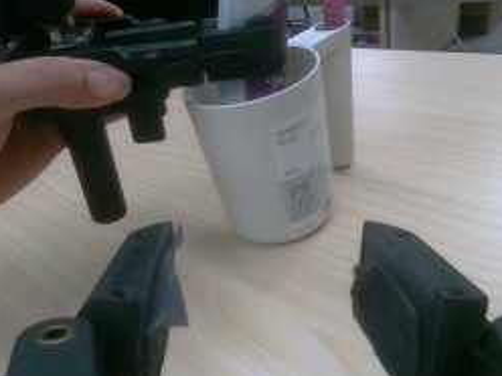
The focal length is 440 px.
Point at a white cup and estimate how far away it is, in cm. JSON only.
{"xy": [262, 136], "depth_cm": 21.7}
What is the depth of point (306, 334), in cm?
21.7
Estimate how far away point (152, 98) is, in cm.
20.5
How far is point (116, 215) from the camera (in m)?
0.263
